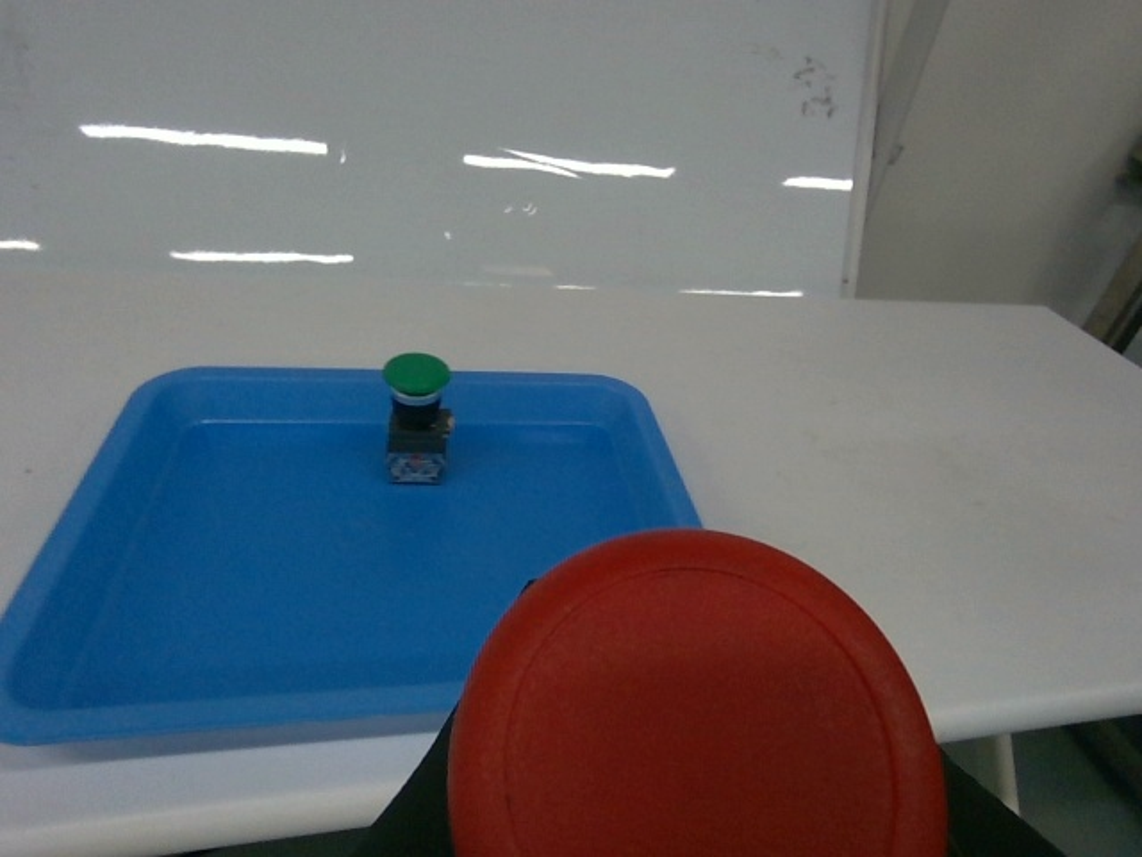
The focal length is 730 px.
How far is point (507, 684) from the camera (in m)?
0.065
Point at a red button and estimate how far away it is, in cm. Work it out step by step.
Pixel: (698, 715)
Edge pixels: (463, 692), (918, 692)
Size in the image = 918 − 463 = 455 px
Actual size ≈ 4.1 cm
Distance = focal length × actual size / size in the image = 730 × 4.1 / 455 = 6.6 cm
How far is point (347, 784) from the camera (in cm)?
30.1
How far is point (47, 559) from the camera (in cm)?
32.9
